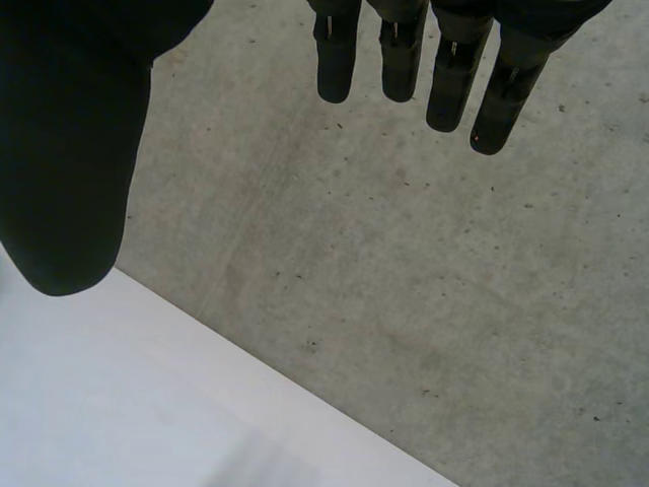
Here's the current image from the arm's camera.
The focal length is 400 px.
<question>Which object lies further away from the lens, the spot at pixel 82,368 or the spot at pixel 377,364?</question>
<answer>the spot at pixel 377,364</answer>
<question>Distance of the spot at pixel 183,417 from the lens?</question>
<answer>0.48 metres</answer>
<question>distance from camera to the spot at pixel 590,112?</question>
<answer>0.59 metres</answer>
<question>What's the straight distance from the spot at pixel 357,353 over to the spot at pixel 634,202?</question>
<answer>0.48 metres</answer>
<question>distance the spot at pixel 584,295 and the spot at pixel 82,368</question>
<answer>0.69 metres</answer>
